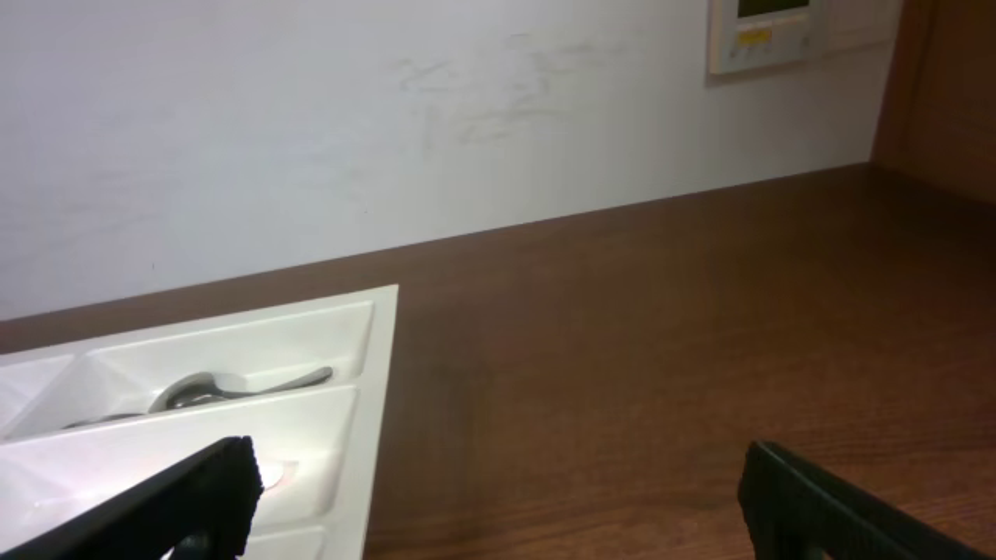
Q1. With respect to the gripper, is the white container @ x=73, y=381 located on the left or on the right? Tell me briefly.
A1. Easy: left.

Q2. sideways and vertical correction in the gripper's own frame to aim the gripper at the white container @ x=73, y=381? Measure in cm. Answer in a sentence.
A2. The gripper should go 33.1cm left and 16.6cm down.

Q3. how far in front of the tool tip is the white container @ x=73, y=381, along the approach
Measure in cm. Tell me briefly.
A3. Roughly 24.8cm ahead of the tips.

